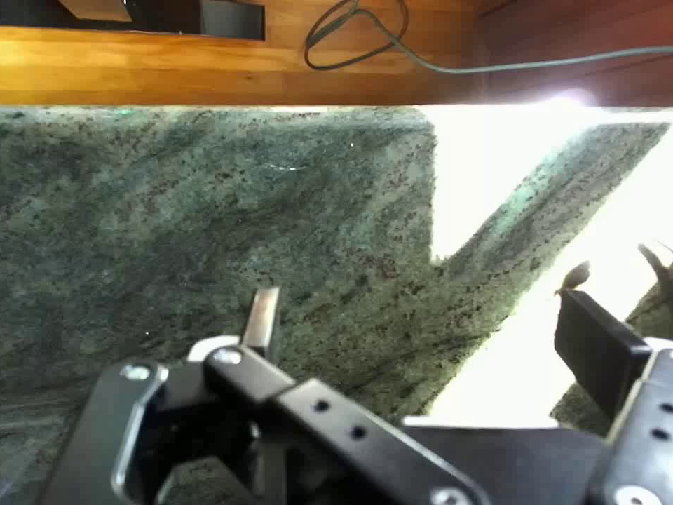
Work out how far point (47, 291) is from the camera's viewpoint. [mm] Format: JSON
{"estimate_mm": 348}

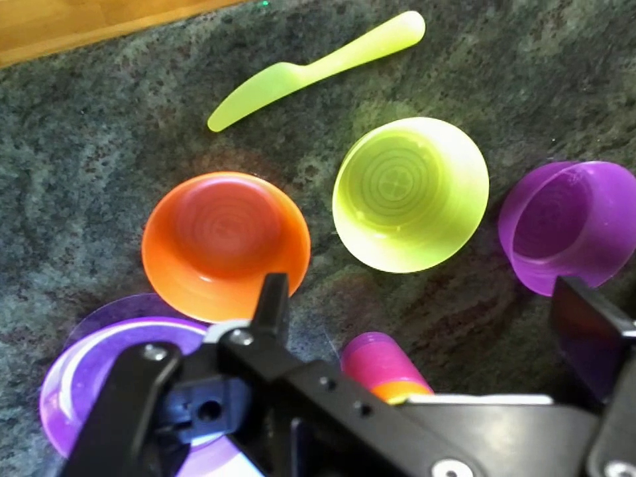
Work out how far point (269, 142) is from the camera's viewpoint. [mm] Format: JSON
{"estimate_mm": 374}

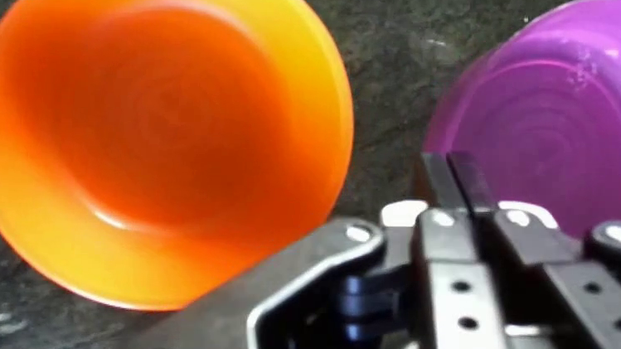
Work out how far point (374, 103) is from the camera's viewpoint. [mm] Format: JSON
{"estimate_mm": 266}

